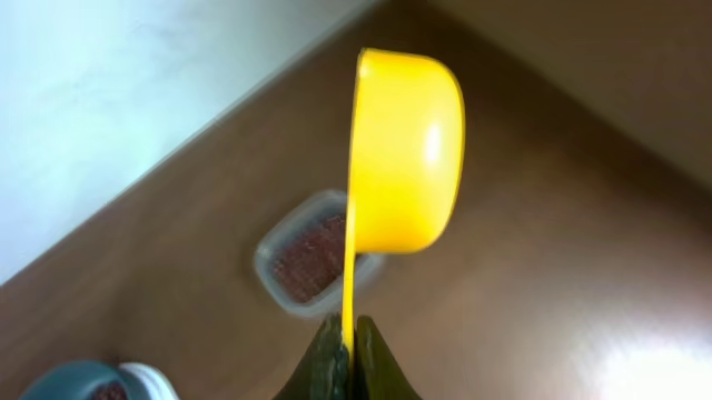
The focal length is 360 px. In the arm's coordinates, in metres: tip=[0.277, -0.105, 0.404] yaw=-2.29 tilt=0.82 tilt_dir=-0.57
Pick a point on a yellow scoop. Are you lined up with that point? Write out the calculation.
Yellow scoop: pixel (392, 161)
Where the gripper would land, going straight down: (403, 340)
Error right in the image ≈ 0.013 m, ignoring height (the point only appears left of the landing spot because of the viewpoint)
Error up in the image ≈ 0.043 m
Image right, in the arm's axes = (cos(yaw), sin(yaw)) = (cos(-2.29), sin(-2.29)) = (-0.659, -0.752)
Image up, in the arm's axes = (-sin(yaw), cos(yaw)) = (0.752, -0.659)
Move = error right × image right + error up × image up = 0.013 × (-0.659, -0.752) + 0.043 × (0.752, -0.659) = (0.024, -0.038) m
Target = tip + move = (0.277, -0.105) + (0.024, -0.038) = (0.301, -0.143) m
Distance to move = √(0.024² + (-0.038)²) = 0.045 m
Lined up (within 0.02 m)? 0.045 ≥ 0.02, so no
